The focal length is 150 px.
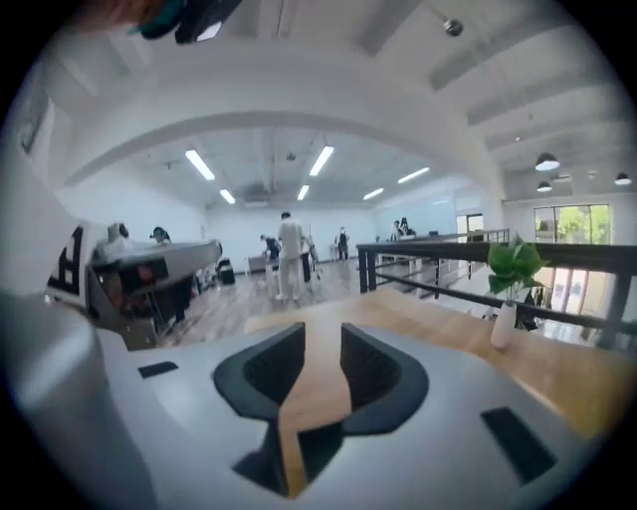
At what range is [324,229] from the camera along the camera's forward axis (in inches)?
240.59

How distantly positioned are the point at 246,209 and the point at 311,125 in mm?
5209

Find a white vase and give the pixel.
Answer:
(505, 327)

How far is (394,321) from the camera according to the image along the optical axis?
520mm

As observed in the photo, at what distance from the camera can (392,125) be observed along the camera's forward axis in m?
1.27

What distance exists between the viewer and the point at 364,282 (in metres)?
1.31

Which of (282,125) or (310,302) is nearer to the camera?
(282,125)

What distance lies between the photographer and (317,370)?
33.4cm

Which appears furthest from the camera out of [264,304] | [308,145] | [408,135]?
[308,145]

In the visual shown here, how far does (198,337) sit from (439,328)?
242.9cm

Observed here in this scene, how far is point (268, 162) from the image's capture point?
3790 millimetres

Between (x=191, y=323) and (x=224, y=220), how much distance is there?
4.49m

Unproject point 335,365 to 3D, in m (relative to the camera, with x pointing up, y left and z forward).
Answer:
(-0.307, -0.038, 0.347)

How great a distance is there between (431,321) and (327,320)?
0.41 m

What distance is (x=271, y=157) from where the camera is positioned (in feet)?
11.77

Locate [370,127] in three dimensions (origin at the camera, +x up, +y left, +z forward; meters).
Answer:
(1.221, -0.486, 1.214)

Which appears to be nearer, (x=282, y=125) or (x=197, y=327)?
(x=282, y=125)

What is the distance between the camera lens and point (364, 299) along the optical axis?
770mm
